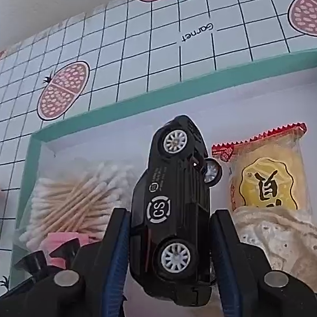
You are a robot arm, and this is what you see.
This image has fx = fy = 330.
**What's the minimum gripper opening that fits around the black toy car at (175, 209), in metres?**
about 0.028 m

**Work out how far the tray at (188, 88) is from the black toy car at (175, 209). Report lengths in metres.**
about 0.123 m

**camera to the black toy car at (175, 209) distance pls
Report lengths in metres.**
about 0.106 m

